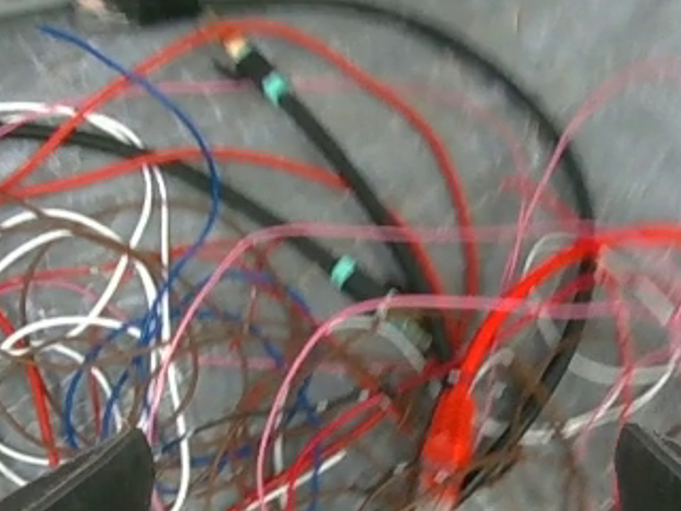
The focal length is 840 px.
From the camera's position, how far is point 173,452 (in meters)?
0.28

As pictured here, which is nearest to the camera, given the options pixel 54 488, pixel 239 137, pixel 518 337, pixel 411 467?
pixel 54 488

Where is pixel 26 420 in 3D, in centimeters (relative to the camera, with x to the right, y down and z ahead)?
(-10.5, 5.6, 28.1)

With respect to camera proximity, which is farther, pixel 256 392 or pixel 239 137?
pixel 239 137

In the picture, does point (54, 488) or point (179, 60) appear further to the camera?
point (179, 60)

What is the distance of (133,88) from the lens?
32.5 centimetres

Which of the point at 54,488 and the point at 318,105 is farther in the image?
the point at 318,105

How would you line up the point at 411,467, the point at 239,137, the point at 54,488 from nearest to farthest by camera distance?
the point at 54,488
the point at 411,467
the point at 239,137

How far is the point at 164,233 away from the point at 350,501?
0.12m

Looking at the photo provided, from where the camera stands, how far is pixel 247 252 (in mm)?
308

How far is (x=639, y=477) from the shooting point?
130 mm

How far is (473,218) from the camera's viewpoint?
316 mm

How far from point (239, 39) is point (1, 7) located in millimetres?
85

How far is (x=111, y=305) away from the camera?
29.6cm

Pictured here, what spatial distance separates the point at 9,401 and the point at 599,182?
22.9 cm

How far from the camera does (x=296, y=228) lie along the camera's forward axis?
0.31 meters

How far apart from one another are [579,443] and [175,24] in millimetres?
218

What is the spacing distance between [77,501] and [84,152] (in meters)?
0.22

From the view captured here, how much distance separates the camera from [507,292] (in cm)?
28.5

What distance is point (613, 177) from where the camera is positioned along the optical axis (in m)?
0.32

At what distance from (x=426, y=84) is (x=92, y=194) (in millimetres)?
133

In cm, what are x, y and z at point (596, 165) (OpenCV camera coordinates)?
(10.0, -3.5, 32.6)

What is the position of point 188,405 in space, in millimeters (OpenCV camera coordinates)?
(-52, 52, 285)
